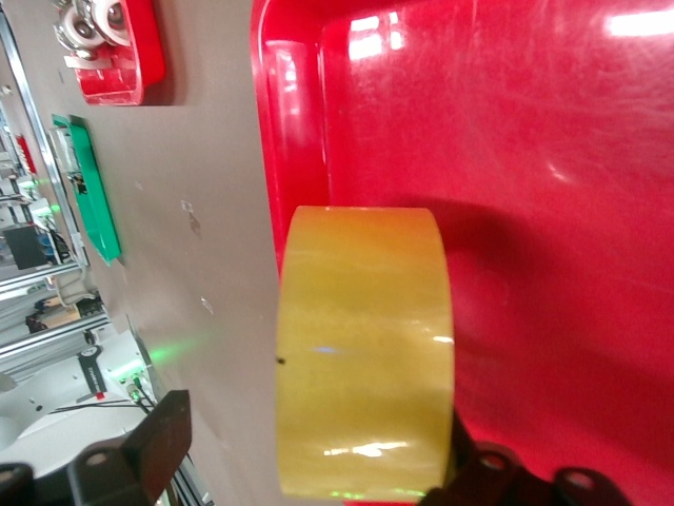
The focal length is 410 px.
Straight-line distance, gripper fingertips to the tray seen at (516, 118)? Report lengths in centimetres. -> 13.2 centimeters.
